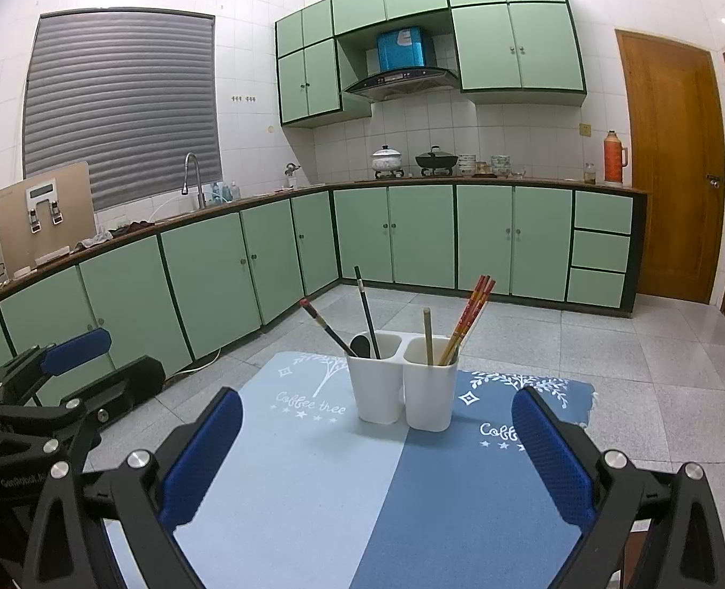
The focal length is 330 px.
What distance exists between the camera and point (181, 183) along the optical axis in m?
1.840

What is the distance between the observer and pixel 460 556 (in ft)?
0.812

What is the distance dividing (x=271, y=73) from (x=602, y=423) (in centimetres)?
317.1

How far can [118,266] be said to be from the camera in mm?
1148

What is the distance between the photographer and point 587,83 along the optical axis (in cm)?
151.7

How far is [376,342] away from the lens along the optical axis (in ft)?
1.566

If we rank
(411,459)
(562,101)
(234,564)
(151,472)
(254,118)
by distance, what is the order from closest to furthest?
1. (151,472)
2. (234,564)
3. (411,459)
4. (562,101)
5. (254,118)

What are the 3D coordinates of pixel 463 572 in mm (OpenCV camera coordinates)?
(97, 279, 229)

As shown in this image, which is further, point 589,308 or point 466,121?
point 466,121

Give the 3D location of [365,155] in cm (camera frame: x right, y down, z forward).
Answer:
(1.4, -119.5, 265.4)

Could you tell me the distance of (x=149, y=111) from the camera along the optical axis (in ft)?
4.949

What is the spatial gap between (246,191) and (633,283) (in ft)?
8.909

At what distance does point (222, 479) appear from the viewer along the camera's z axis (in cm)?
37.1

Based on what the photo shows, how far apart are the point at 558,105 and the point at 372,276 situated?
1.893 meters

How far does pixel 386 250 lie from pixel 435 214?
45.6cm

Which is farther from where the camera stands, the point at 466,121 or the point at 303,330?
the point at 466,121

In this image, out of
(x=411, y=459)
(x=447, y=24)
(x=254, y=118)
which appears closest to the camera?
(x=411, y=459)

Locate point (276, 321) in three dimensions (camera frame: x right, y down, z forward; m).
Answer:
(-0.554, 0.170, 2.053)

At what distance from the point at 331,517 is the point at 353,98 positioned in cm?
260.8

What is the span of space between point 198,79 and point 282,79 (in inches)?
30.89

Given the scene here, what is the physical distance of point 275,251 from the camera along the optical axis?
1.935 meters

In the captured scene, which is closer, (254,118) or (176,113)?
(176,113)

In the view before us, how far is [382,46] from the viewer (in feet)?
6.268
